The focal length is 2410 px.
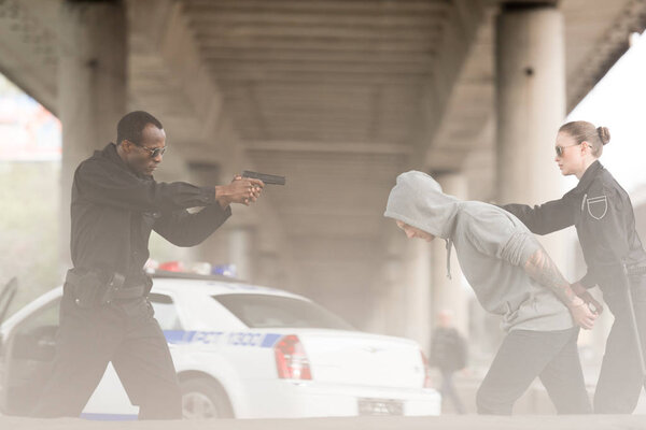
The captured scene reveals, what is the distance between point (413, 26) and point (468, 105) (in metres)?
3.72

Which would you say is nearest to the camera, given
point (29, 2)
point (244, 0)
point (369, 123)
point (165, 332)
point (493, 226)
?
point (493, 226)

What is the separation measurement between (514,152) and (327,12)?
10.2 meters

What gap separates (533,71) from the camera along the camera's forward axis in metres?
36.3

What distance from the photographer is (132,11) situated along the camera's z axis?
38687 millimetres

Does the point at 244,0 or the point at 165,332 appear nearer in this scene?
the point at 165,332

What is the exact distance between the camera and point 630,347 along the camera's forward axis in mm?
11211

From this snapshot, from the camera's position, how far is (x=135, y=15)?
39000mm

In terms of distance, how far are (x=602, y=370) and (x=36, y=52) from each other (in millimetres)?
38578

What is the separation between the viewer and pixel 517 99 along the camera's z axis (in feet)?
120

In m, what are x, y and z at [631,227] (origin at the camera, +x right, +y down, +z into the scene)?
(1.47, 0.06, 11.52)

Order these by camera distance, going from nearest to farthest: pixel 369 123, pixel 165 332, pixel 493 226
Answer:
pixel 493 226, pixel 165 332, pixel 369 123

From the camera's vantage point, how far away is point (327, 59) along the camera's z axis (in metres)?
52.6

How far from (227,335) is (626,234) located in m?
6.17

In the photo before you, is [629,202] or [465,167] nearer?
[629,202]

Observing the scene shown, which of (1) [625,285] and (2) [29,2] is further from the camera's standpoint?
(2) [29,2]

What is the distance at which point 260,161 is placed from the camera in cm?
7944

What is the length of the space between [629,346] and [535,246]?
0.88 m

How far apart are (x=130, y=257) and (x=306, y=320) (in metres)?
7.20

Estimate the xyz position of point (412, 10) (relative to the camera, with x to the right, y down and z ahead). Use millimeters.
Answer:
(1671, -3813, 44812)

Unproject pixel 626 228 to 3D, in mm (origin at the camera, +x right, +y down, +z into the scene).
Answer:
(1441, 64, 11461)

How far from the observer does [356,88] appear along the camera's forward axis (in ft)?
193

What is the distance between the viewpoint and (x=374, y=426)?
1100 cm
